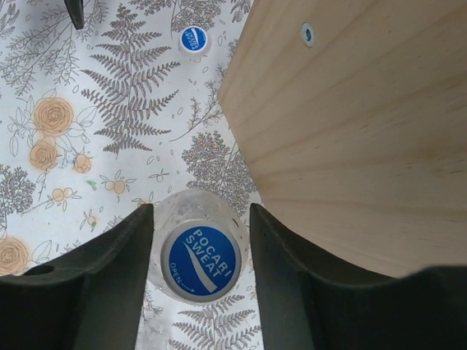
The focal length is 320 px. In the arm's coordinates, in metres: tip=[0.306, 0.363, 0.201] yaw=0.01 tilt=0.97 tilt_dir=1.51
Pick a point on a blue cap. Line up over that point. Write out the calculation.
Blue cap: at (202, 260)
Spot straight below the gripper: (201, 211)
Offset right in the picture ≈ -0.002 m
Offset up in the picture ≈ -0.016 m
Picture right, in the arm's axes = (cos(yaw), sin(yaw)) = (cos(0.01), sin(0.01)) = (1.000, 0.010)
Picture up, in the arm's axes = (-sin(yaw), cos(yaw)) = (-0.010, 1.000)
Move = offset right · picture right + offset up · picture up = -0.002 · (1.000, 0.010) + (-0.016) · (-0.010, 1.000) = (-0.002, -0.016) m
Target = tip + move = (0.306, 0.363) + (-0.002, -0.016) = (0.304, 0.347) m
Distance to move = √((-0.002)² + (-0.016)²) = 0.016 m
Already lined up (within 0.02 m)? 0.016 < 0.02, so yes
